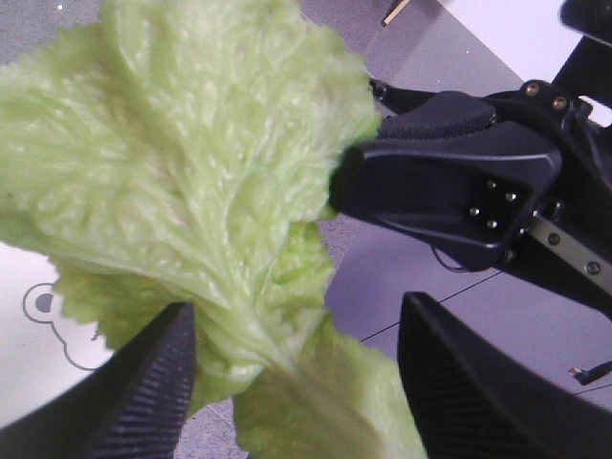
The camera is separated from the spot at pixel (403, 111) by 9.0 inches.
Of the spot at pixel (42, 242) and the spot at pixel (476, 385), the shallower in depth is the spot at pixel (476, 385).
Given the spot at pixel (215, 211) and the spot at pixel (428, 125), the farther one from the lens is the spot at pixel (428, 125).
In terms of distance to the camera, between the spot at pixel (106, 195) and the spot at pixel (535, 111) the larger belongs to the spot at pixel (535, 111).
